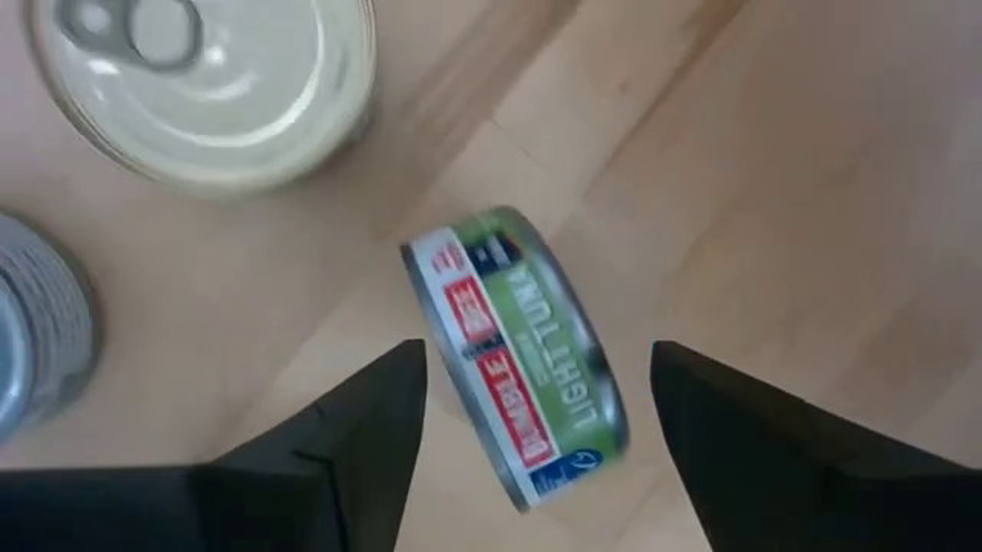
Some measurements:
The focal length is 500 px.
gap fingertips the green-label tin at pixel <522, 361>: 5 mm
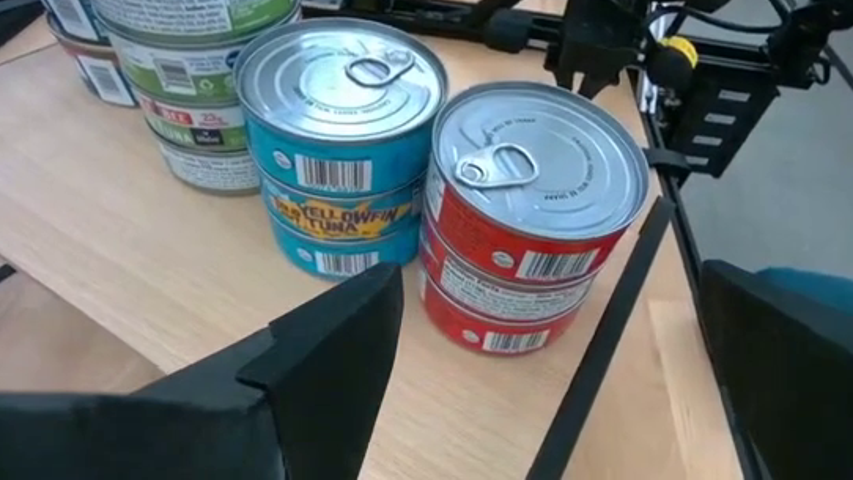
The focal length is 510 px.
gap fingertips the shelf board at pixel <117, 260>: 240 mm
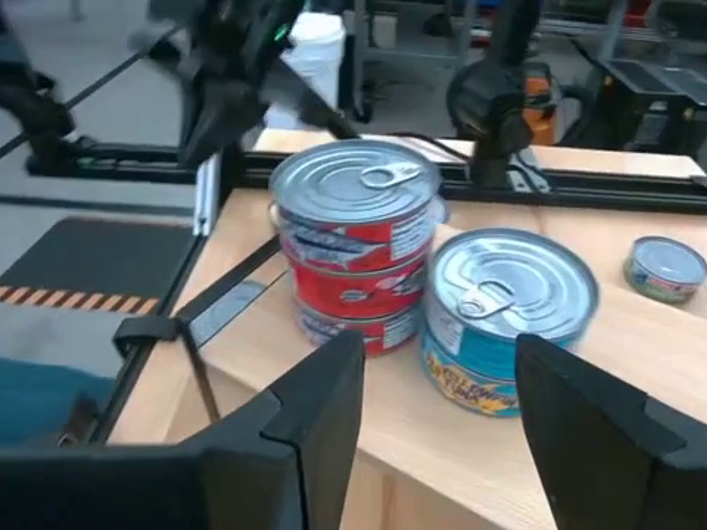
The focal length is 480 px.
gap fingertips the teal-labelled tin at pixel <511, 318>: 120 mm
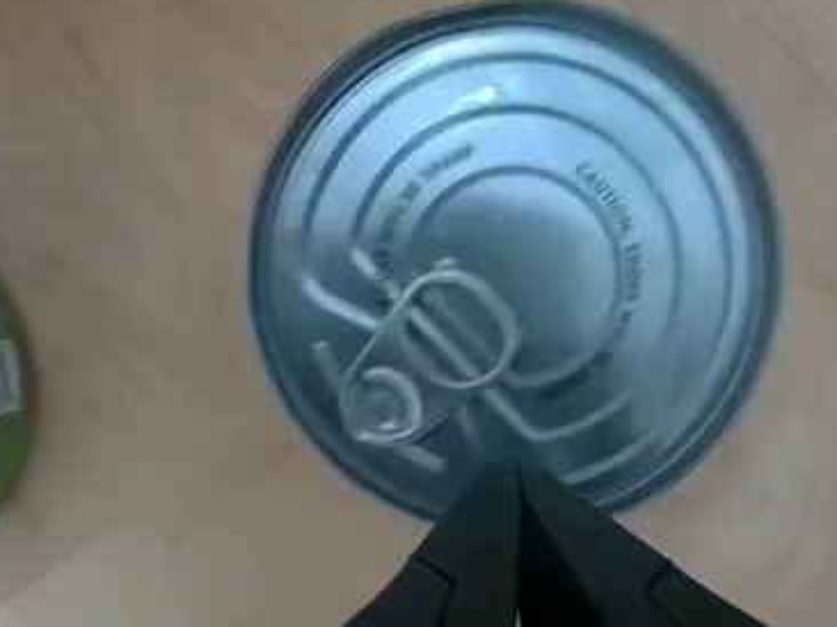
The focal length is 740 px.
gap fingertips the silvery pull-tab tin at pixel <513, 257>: 52 mm
